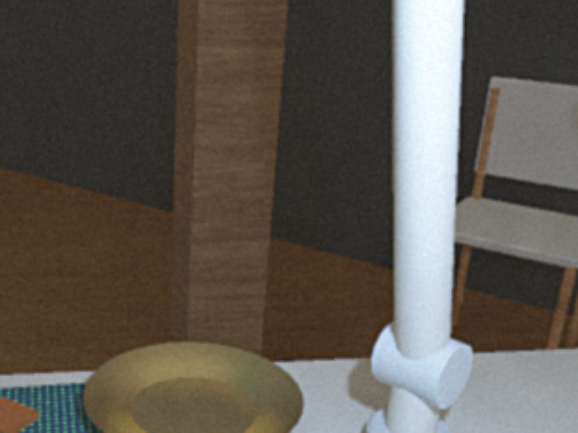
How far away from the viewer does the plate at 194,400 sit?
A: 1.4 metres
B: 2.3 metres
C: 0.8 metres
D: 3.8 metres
C

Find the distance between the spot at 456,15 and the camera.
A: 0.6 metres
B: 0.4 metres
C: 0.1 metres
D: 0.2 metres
A

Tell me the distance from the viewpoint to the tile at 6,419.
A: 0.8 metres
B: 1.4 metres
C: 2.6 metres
A

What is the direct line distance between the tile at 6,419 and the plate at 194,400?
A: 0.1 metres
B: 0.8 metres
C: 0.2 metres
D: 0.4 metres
C

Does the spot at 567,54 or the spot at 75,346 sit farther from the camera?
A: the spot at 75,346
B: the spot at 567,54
B

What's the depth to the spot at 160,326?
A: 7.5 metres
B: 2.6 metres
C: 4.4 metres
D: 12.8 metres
B

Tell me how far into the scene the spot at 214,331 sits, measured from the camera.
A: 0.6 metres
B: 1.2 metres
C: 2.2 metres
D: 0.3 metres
C

